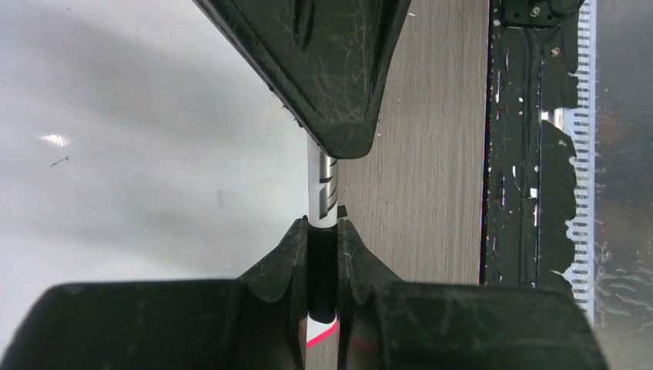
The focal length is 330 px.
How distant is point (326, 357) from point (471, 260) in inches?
7.96

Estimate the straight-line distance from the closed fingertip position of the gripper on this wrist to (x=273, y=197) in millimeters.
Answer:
176

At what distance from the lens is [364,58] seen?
8.4 cm

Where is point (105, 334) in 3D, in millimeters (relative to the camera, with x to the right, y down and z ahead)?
(-21, 14, 31)

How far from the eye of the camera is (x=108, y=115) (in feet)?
0.732

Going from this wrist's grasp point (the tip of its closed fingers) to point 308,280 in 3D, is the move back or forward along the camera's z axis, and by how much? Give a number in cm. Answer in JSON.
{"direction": "back", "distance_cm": 2.8}

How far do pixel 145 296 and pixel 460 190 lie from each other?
40.4 centimetres

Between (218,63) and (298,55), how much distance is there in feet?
0.826

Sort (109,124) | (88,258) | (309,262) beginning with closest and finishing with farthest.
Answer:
(309,262) → (88,258) → (109,124)

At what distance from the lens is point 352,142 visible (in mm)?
94

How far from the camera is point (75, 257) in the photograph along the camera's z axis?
195 millimetres

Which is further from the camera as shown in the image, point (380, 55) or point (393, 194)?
point (393, 194)

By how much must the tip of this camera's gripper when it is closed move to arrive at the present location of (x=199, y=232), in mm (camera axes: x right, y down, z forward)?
(-95, 17, 106)

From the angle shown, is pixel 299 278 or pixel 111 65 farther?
pixel 111 65

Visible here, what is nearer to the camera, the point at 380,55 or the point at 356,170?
the point at 380,55

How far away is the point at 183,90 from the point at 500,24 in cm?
38.5

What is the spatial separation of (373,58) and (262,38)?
0.093ft

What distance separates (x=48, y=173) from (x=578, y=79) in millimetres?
533

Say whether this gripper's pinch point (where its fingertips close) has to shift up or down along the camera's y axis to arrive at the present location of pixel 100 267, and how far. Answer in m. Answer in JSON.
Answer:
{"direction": "down", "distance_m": 0.031}

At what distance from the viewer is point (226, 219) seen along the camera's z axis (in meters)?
0.276

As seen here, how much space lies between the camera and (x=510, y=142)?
0.400m

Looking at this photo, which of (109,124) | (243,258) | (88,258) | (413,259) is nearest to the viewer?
(88,258)

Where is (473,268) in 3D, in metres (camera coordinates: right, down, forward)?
(0.173, 0.095, 0.388)

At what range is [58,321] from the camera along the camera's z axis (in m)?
0.032

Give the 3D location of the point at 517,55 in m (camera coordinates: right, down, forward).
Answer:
(0.236, -0.162, 0.408)

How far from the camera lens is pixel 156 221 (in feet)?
0.767

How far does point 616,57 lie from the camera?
40.7cm
